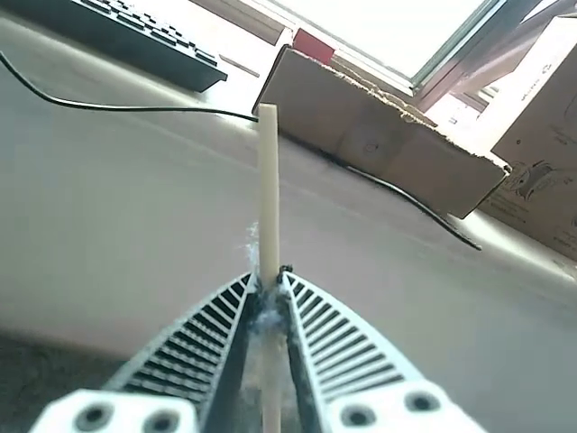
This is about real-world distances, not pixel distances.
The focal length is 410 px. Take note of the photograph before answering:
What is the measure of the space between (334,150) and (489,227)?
18.0cm

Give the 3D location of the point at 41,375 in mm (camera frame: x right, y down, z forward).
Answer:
(-214, 137, 351)

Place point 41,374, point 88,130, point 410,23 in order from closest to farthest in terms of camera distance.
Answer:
1. point 88,130
2. point 41,374
3. point 410,23

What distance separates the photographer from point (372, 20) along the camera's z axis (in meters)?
0.62

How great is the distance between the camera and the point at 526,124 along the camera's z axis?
0.37 metres

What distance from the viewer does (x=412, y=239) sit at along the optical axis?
1.088 ft

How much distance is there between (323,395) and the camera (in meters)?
0.08

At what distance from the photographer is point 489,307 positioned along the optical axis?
0.41 metres

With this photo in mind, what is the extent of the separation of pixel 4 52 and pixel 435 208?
0.29 metres

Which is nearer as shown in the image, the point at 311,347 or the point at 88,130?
the point at 311,347

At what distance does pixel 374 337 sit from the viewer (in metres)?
0.10

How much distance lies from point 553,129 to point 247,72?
284 millimetres

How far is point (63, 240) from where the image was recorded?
12.63 inches

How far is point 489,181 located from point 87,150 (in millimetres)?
285

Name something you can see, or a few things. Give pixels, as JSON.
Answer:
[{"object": "held chopstick", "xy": [269, 189]}]

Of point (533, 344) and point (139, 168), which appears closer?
point (139, 168)

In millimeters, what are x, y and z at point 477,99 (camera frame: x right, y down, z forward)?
(357, -221, 773)

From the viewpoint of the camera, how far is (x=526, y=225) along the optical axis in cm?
41.5
